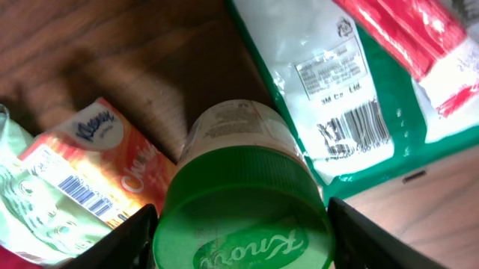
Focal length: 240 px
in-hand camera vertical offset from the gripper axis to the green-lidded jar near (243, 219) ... up: 1.4 cm
